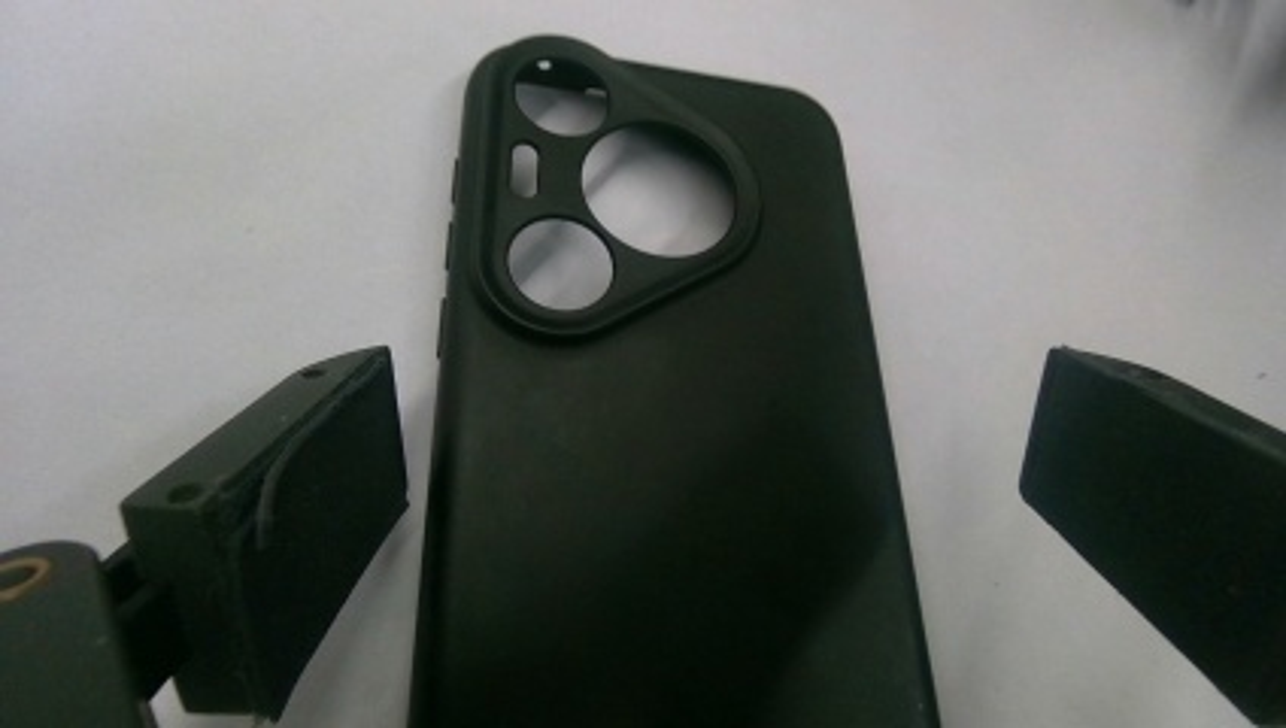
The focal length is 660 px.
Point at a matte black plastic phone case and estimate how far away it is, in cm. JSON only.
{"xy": [671, 580], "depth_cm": 9.8}
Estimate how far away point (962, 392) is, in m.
0.14
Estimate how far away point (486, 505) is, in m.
0.10
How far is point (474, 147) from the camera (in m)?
0.12
